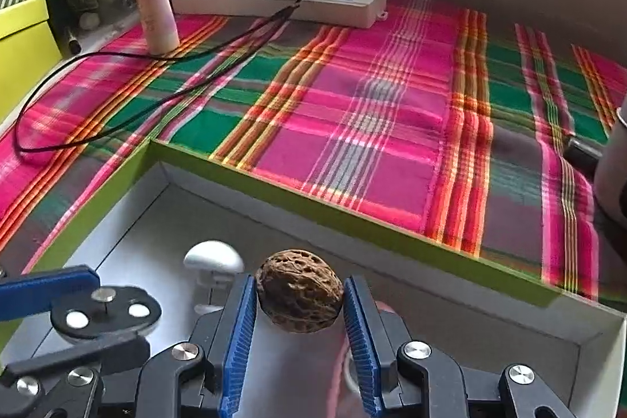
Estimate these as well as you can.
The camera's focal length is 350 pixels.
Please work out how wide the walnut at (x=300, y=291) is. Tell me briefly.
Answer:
3.1 cm
